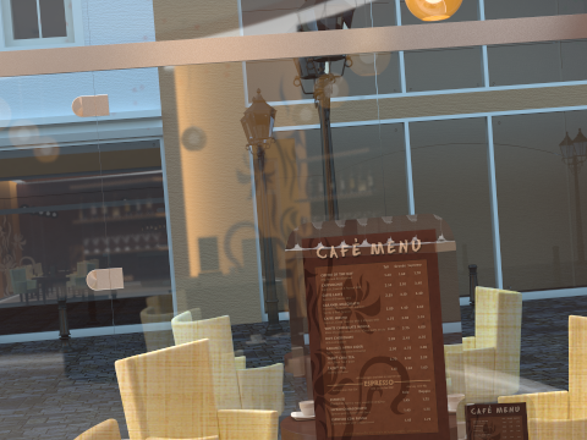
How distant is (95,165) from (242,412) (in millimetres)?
1926

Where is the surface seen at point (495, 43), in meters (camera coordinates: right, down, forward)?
(1.19, -1.04, 6.49)

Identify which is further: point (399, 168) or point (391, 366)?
point (399, 168)

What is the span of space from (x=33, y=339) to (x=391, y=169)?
7.58ft

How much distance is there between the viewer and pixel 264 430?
4965mm

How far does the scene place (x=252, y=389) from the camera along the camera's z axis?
6.32 m

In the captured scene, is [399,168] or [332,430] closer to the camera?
[332,430]

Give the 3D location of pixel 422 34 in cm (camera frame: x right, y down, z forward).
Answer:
(75, -108, 644)

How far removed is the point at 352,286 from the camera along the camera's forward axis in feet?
5.40

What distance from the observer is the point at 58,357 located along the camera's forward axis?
6.20m

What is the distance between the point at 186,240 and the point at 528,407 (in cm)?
362

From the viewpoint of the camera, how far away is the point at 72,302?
6215mm

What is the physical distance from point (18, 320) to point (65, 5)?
1827 millimetres

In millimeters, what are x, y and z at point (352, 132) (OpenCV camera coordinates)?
(346, -509, 6404)

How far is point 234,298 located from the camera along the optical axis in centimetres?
631

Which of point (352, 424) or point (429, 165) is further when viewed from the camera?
point (429, 165)

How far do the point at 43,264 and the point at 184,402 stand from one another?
5.23 ft

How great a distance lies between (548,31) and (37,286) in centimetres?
335

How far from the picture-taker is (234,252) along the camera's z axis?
6.32 metres

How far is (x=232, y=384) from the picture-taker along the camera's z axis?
6304mm

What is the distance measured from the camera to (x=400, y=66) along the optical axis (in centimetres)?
644
